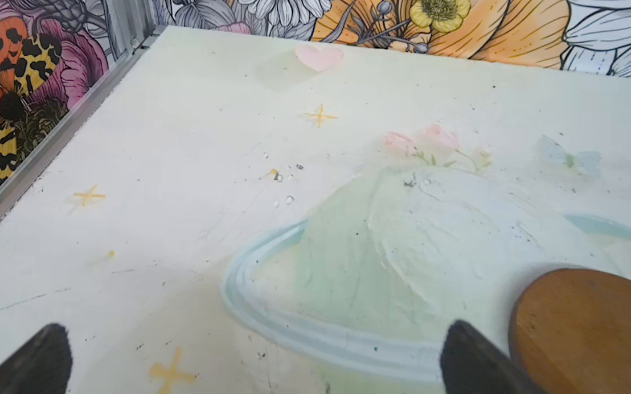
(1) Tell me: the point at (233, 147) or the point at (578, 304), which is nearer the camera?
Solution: the point at (578, 304)
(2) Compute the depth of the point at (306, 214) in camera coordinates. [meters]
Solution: roughly 0.270 metres
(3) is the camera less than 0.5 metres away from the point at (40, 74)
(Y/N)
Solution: Y
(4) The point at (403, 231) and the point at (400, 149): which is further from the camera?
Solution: the point at (400, 149)
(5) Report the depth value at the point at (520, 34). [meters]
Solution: roughly 0.421 metres
